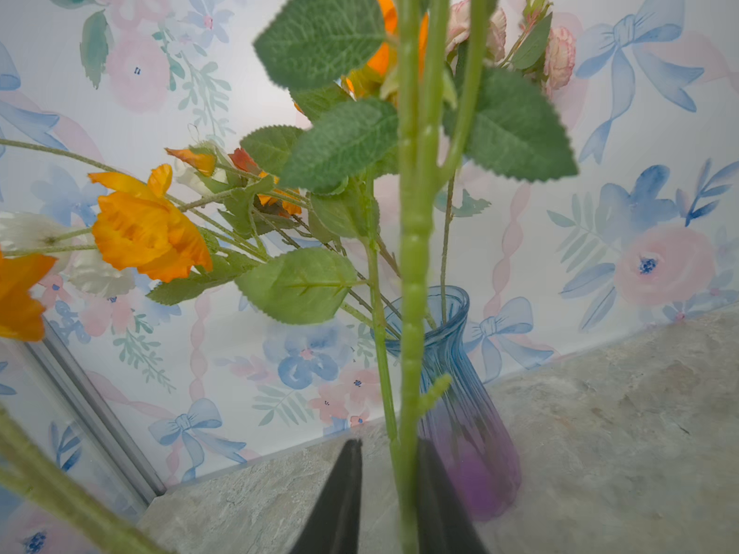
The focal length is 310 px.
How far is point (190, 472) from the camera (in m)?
0.602
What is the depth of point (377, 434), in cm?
50.2
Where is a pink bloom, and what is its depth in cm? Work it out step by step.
Pixel: (665, 266)
Edge pixels: (615, 272), (714, 257)
Apparent size = sqrt((714 - 615)**2 + (272 - 257)**2) = 100 px
Real size ~ 14.5 cm
Depth = focal length * real size / apparent size = 310 * 14.5 / 100 = 45.0 cm
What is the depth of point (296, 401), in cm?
55.7
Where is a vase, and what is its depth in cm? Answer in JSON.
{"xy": [463, 428], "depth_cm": 32.1}
